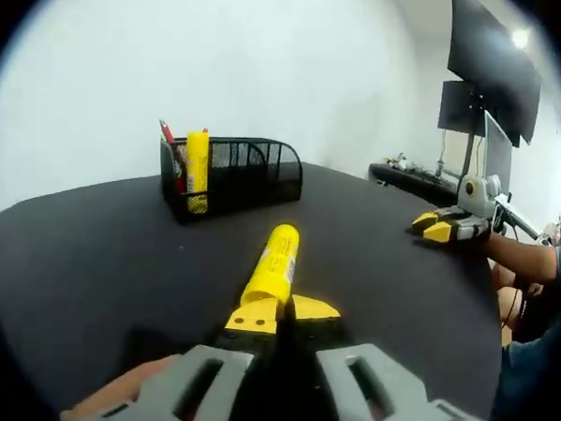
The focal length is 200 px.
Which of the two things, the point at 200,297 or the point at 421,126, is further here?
the point at 421,126

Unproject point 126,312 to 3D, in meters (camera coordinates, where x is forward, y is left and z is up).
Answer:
(0.098, 0.113, -0.076)

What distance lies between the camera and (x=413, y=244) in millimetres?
258

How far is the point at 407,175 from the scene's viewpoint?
1059 millimetres

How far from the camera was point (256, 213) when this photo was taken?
0.954 ft

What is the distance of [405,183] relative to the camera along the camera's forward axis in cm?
108.2

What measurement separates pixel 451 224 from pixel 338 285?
0.23 meters

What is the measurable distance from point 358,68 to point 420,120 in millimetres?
1363

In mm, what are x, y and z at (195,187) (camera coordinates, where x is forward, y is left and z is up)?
(245, 113, 31)

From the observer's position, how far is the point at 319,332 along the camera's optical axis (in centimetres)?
6.8

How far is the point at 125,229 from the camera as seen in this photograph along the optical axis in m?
0.19

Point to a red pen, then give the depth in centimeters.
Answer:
[168, 133], 23.6 centimeters

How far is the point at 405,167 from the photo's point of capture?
1181mm

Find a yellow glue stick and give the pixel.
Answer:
[197,171]

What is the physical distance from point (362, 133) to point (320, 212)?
897 millimetres

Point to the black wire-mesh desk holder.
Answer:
[235, 174]

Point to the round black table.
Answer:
[90,264]

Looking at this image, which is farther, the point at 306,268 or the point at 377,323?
the point at 306,268

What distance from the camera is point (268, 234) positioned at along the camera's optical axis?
0.24 metres

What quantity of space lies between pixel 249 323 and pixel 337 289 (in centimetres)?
11.0

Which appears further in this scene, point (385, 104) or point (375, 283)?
point (385, 104)
